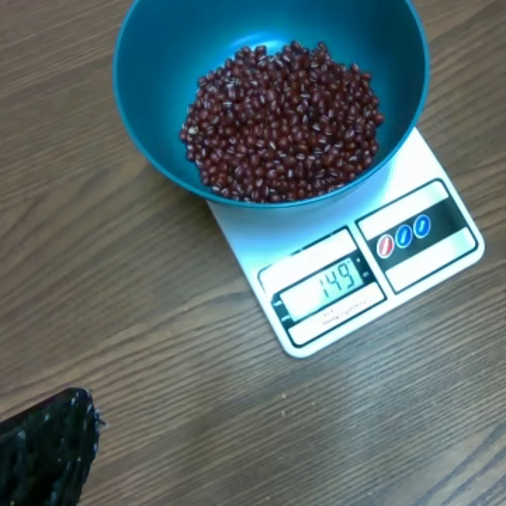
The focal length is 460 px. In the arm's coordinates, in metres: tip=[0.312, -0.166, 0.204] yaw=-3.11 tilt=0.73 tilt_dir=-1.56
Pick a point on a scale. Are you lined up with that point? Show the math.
Scale: at (436, 241)
Spot straight below the gripper: (310, 393)
Gap right in the picture ≈ 0.084 m
Gap up in the picture ≈ 0.098 m
Picture right, in the arm's axes = (cos(yaw), sin(yaw)) = (cos(-3.11), sin(-3.11)) = (-1.000, -0.032)
Picture up, in the arm's axes = (-sin(yaw), cos(yaw)) = (0.032, -1.000)
Move = gap right × picture right + gap up × picture up = 0.084 × (-1.000, -0.032) + 0.098 × (0.032, -1.000) = (-0.081, -0.101) m
New position = tip + move = (0.312, -0.166) + (-0.081, -0.101) = (0.231, -0.267) m
Length of the move = √((-0.081)² + (-0.101)²) = 0.129 m
Lined up (within 0.02 m)? 0.129 ≥ 0.02, so no
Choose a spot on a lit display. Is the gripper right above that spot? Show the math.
Lit display: at (326, 286)
Spot straight below the gripper: (310, 393)
Gap right in the picture ≈ 0.010 m
Gap up in the picture ≈ 0.068 m
Picture right, in the arm's axes = (cos(yaw), sin(yaw)) = (cos(-3.11), sin(-3.11)) = (-1.000, -0.032)
Picture up, in the arm's axes = (-sin(yaw), cos(yaw)) = (0.032, -1.000)
Move = gap right × picture right + gap up × picture up = 0.010 × (-1.000, -0.032) + 0.068 × (0.032, -1.000) = (-0.008, -0.068) m
New position = tip + move = (0.312, -0.166) + (-0.008, -0.068) = (0.304, -0.234) m
Length of the move = √((-0.008)² + (-0.068)²) = 0.068 m
Lined up (within 0.02 m)? 0.068 ≥ 0.02, so no
